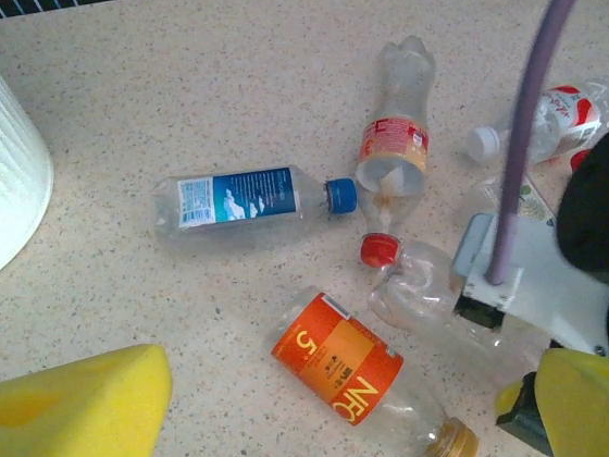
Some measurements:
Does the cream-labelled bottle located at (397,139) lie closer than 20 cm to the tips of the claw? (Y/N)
N
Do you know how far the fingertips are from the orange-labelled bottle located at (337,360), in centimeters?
19.1 cm
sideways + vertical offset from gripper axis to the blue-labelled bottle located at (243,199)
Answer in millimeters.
left 85 mm, down 66 mm
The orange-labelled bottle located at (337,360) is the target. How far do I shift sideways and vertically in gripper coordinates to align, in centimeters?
left 0.9 cm, down 13.6 cm
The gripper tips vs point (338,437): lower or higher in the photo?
higher
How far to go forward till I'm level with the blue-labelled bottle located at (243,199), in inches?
9.0 in
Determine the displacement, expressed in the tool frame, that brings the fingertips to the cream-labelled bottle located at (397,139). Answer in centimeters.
right 3.8 cm, down 3.5 cm, forward 28.6 cm
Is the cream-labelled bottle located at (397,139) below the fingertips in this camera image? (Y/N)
N
